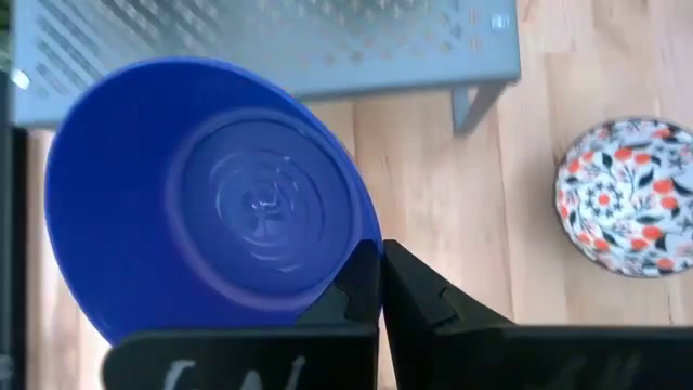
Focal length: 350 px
Pixel (204, 248) is how far from the camera in millimetres? No need to be exact.
About 155 millimeters
The deep blue mini bowl at (207, 206) is how far from the camera in millimetres? No need to be exact.
About 152 millimeters
Pixel (489, 159) is how far from the camera in millimetres? No need to be exact.
About 331 millimeters
Pixel (258, 156) is how far from the camera in millimetres? No need to be exact.
About 144 millimeters
Pixel (425, 215) is how far from the camera in millimetres? No need to be exact.
About 337 millimeters
